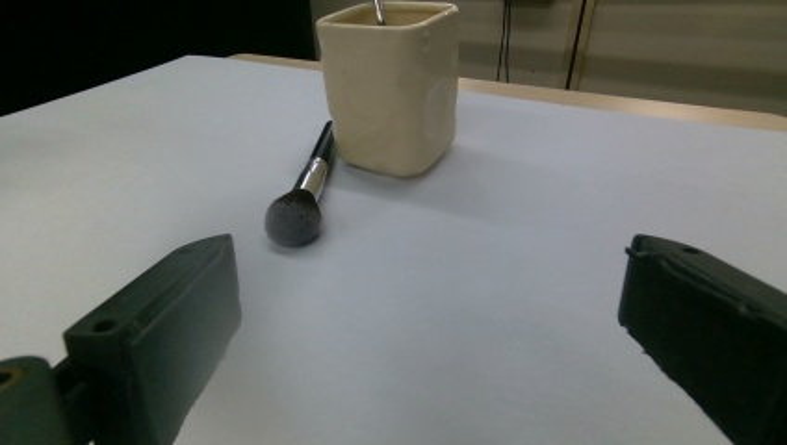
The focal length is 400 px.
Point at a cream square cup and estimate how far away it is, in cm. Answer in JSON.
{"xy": [392, 86], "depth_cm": 25.9}
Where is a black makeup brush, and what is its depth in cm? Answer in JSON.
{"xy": [303, 193], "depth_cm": 25.7}
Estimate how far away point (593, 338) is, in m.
0.187
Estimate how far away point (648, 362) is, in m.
0.175
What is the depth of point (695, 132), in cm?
34.0
